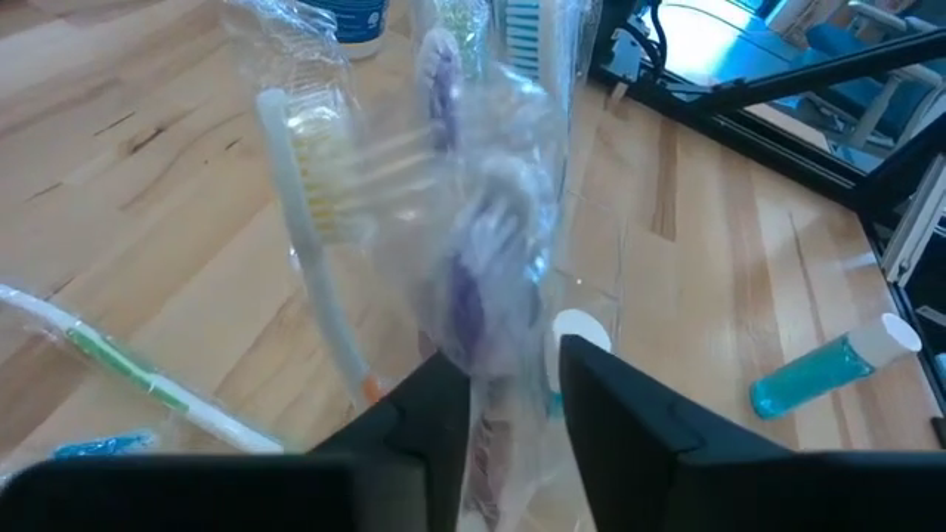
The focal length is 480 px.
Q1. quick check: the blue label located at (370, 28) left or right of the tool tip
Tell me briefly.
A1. Easy: left.

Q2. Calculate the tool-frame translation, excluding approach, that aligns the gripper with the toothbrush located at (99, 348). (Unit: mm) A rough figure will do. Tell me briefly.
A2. Move 169 mm left and 43 mm down.

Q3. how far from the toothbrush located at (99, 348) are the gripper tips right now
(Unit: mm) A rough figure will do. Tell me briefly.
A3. 191 mm away.

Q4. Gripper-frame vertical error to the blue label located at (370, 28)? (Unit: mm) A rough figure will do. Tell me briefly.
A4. Shift 107 mm up.

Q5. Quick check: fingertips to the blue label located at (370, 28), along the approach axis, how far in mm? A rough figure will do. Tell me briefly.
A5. 326 mm along the approach axis.

